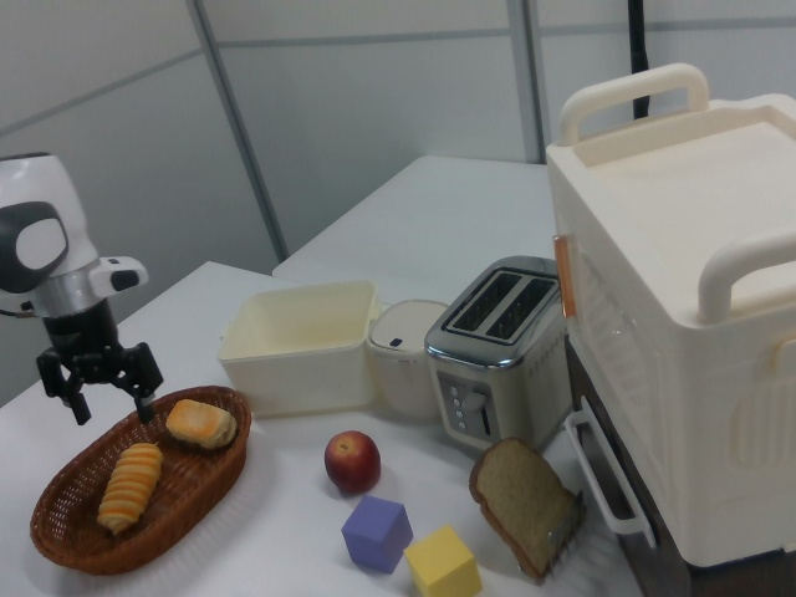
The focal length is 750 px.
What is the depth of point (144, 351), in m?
0.92
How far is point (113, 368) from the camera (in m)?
0.92
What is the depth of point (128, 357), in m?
0.90
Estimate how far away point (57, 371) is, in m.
0.95
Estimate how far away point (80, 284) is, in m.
0.86
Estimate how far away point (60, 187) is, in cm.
83.0
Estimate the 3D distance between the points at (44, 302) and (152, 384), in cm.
15.8
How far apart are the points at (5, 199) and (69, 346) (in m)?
0.20
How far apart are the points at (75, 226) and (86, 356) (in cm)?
16.7
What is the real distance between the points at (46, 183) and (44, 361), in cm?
24.1
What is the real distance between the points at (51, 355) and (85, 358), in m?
0.05
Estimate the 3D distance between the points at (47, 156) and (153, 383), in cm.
29.2
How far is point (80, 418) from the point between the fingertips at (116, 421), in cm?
4.6
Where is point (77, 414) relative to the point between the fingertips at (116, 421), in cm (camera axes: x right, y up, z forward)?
-4.7, 0.9, -0.5
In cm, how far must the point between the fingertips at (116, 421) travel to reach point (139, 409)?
5.4
